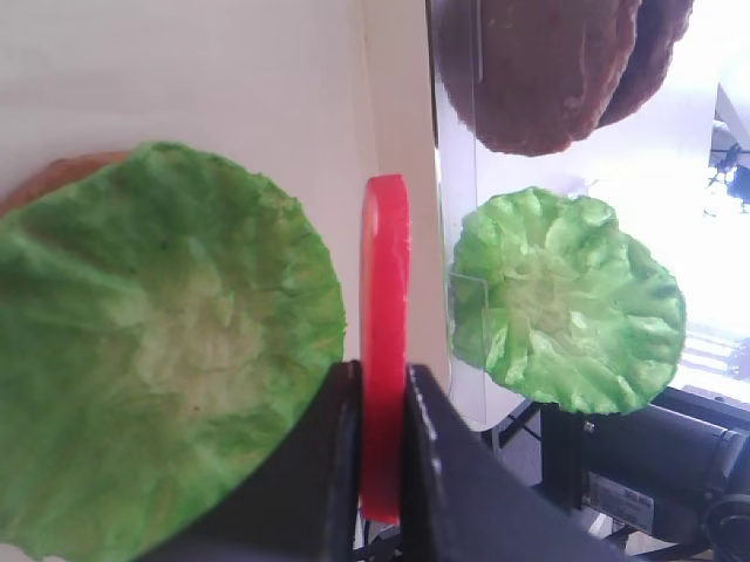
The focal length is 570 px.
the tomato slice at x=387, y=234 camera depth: 0.10 m.
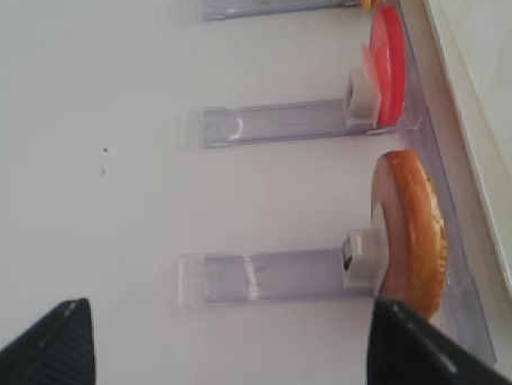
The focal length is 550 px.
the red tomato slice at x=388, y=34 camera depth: 0.35 m.
